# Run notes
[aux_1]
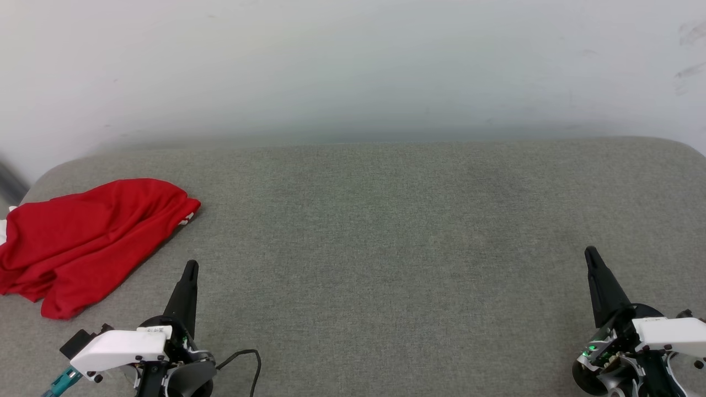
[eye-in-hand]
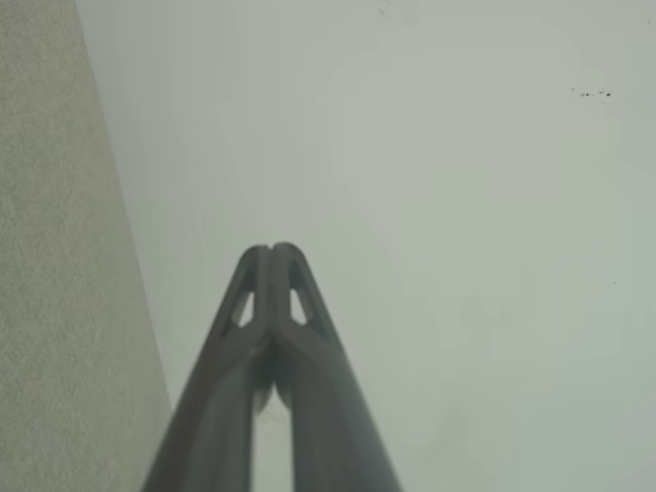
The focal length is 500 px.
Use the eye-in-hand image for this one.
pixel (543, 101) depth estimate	22 inches
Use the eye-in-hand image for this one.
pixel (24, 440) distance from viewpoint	9 inches
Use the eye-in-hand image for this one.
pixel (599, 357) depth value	32 inches
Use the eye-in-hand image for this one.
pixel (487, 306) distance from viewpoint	29 inches
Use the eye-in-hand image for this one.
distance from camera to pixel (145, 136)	23 inches
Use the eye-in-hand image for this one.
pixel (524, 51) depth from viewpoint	21 inches
